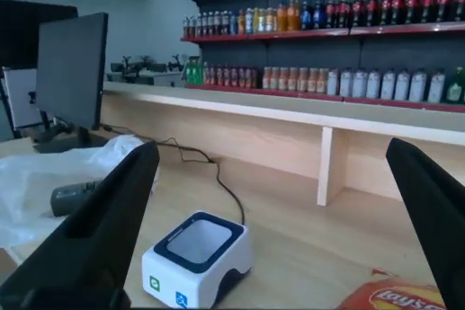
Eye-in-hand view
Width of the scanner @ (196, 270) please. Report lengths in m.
0.139 m

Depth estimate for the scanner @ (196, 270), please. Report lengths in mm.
326 mm

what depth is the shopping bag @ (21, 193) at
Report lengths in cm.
53.4 cm

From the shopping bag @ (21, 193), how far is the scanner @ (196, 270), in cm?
42.3 cm

